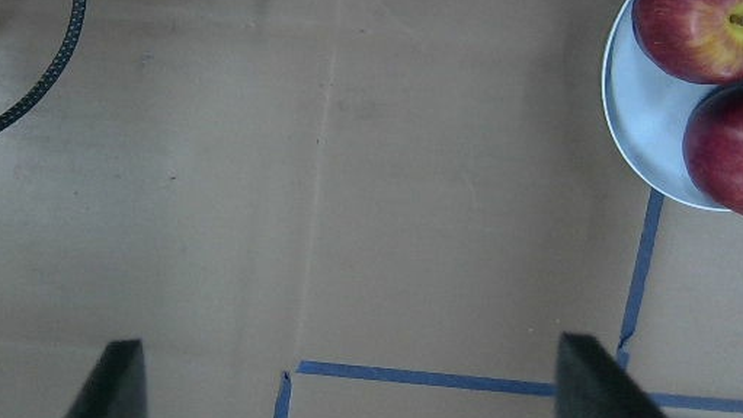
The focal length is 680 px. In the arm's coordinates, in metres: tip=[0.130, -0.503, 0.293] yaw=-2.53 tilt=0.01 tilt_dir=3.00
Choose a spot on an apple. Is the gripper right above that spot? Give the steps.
Apple: at (695, 8)
Spot straight below the gripper: (314, 145)
Offset right in the picture: about 0.210 m
Offset up in the picture: about 0.085 m
Picture right, in the arm's axes = (cos(yaw), sin(yaw)) = (cos(-2.53), sin(-2.53)) = (-0.819, -0.574)
Picture up, in the arm's axes = (-sin(yaw), cos(yaw)) = (0.574, -0.819)
Move = offset right * picture right + offset up * picture up = 0.210 * (-0.819, -0.574) + 0.085 * (0.574, -0.819) = (-0.123, -0.190) m
Target = tip + move = (0.130, -0.503) + (-0.123, -0.190) = (0.007, -0.693) m
Distance to move = sqrt((-0.123)^2 + (-0.190)^2) = 0.226 m
Lined up (within 0.02 m)? 0.226 >= 0.02, so no
